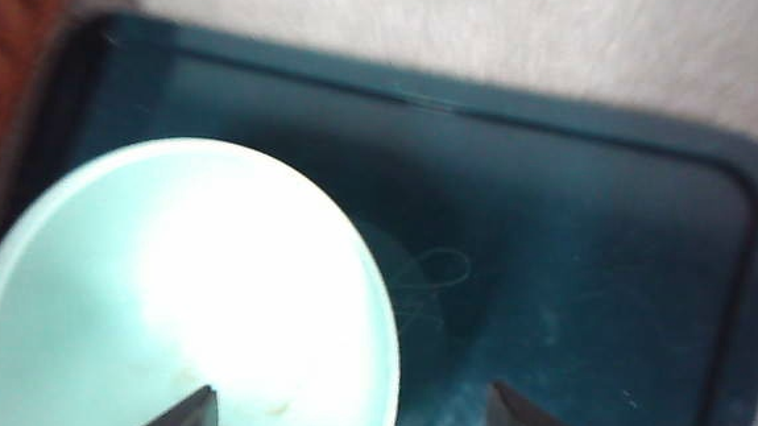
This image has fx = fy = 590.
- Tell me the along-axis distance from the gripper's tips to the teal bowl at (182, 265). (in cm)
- 9.2cm.
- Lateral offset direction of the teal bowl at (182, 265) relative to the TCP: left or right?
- Left.
